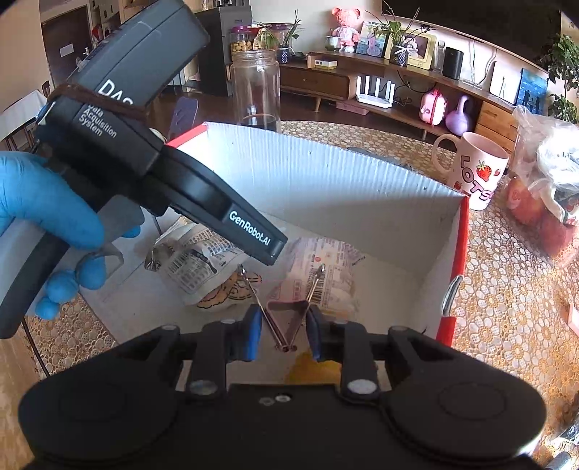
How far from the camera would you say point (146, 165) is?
89 millimetres

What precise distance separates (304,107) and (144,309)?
1.957 metres

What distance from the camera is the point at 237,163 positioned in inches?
11.52

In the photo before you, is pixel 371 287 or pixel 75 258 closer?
pixel 75 258

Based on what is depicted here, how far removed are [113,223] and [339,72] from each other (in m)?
1.850

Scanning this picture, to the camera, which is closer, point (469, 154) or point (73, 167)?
point (73, 167)

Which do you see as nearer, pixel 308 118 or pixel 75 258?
pixel 75 258

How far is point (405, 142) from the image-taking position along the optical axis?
0.468 metres

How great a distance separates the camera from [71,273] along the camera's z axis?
0.105 metres

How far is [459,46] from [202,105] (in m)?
2.095

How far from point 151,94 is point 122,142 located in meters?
0.026

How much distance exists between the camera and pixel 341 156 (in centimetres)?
21.9

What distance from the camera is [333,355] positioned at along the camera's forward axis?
0.314ft

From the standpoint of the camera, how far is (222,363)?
6.7cm

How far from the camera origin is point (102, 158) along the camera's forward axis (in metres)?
0.080

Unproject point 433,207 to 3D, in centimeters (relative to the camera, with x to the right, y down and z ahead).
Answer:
(12.3, -3.2, 19.6)

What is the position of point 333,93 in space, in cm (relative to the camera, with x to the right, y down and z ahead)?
(34.0, -105.0, 160.9)
